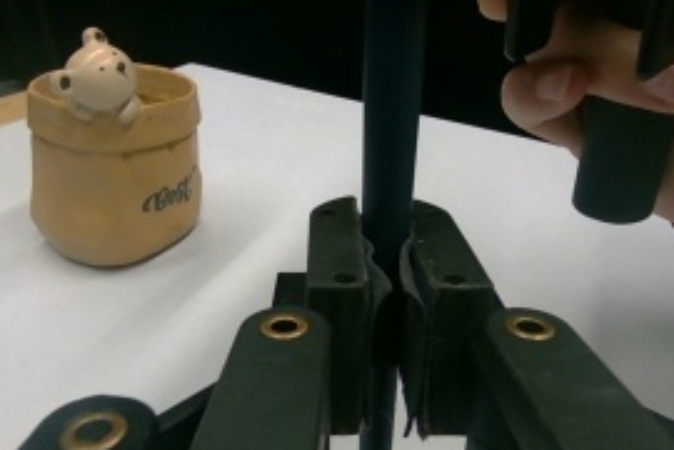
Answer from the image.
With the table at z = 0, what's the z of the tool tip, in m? 0.105
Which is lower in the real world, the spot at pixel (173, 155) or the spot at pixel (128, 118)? spot at pixel (173, 155)
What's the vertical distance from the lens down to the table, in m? 0.161
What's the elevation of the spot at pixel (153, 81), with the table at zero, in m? 0.073
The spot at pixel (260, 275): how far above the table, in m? 0.000
